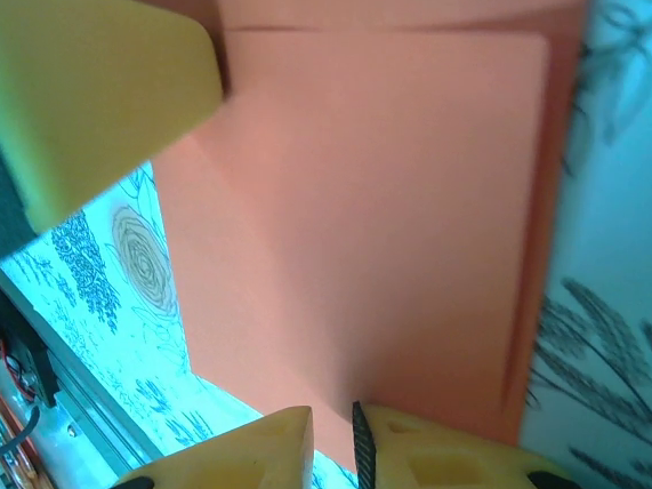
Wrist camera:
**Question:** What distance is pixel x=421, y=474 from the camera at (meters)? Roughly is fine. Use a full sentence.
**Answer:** From the viewpoint of this photo, pixel x=421, y=474 is 0.07 m away.

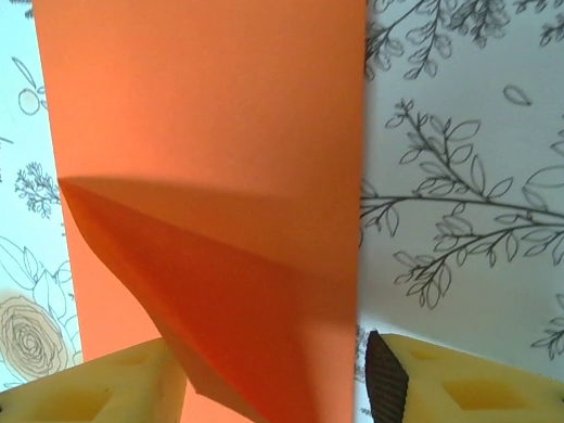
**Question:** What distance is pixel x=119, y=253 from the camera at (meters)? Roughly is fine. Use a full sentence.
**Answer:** From the viewpoint of this photo, pixel x=119, y=253 is 0.13 m away.

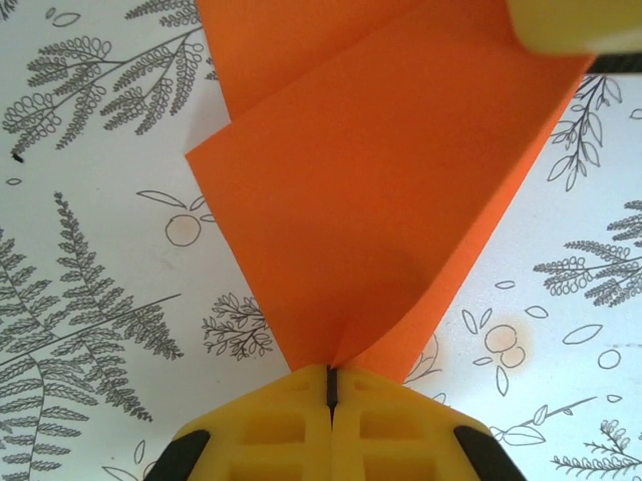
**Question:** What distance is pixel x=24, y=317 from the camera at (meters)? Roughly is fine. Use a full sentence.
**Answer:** From the viewpoint of this photo, pixel x=24, y=317 is 0.10 m away.

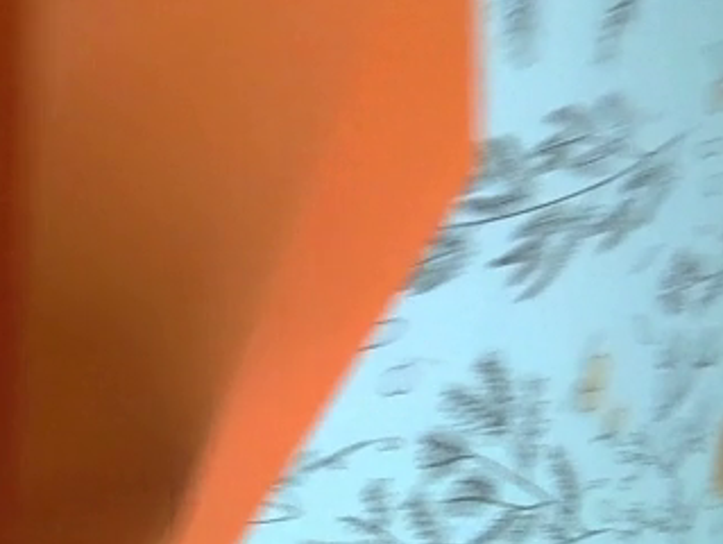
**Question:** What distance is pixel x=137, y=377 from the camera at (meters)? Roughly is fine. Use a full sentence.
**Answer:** From the viewpoint of this photo, pixel x=137, y=377 is 0.11 m away.

